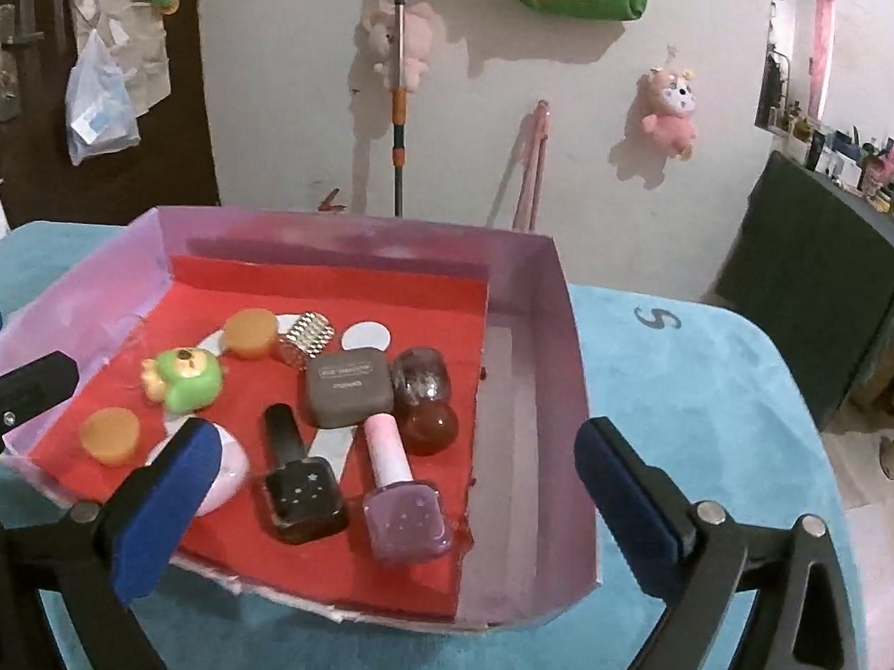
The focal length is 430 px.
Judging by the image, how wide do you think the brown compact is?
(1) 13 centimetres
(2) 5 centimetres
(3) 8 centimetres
2
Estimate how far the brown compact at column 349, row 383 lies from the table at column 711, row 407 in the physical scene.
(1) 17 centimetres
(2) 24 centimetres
2
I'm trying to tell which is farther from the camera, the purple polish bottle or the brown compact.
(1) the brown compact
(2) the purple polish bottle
1
